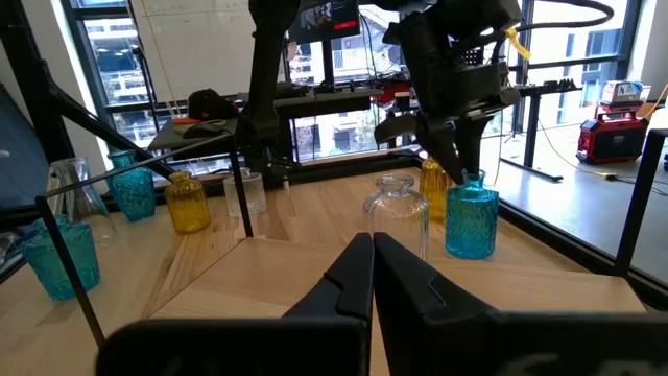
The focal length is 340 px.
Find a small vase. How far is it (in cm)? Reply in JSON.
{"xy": [130, 184], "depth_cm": 61.6}
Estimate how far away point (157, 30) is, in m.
2.863
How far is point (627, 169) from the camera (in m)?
3.110
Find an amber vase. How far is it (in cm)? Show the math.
Pixel: (186, 198)
Edges: (178, 172), (194, 231)
Span in pixels = sqrt((194 - 178)^2 + (231 - 172)^2) = 61 px
Real span ≈ 10.3 cm
Depth = focal length * real span / span in pixels = 340 * 10.3 / 61 = 57.4 cm
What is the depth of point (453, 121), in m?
0.411
